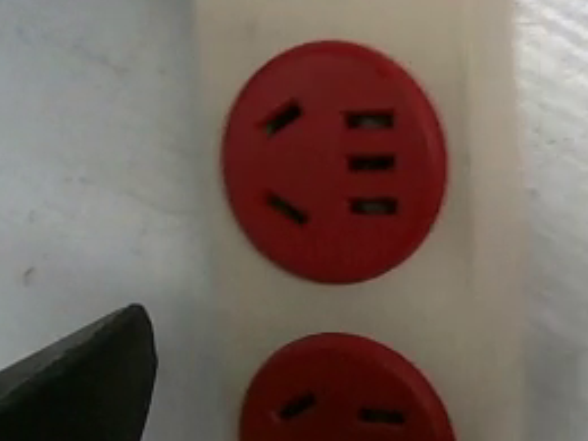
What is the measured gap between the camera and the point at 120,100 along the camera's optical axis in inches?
6.91

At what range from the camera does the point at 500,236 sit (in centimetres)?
14.4

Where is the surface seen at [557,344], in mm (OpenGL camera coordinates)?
(50, -24, -164)

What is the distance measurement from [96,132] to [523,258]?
0.280 feet

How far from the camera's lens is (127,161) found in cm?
17.7

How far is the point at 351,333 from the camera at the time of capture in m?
0.135

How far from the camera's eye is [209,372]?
7.04 inches

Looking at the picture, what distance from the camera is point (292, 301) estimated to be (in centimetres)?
13.9

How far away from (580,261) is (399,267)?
0.160 ft

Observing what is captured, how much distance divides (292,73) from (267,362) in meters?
0.044

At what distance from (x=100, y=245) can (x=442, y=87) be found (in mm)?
83

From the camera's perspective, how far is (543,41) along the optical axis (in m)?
0.157

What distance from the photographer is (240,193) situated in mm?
135

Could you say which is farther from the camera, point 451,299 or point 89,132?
point 89,132

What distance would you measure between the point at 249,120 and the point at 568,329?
2.93 inches

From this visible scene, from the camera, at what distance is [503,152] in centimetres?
14.9

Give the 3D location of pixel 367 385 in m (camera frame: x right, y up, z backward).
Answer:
(0.011, -0.024, -0.130)

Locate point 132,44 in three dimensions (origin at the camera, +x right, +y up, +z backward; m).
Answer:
(-0.030, 0.033, -0.174)

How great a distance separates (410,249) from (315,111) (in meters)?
0.024
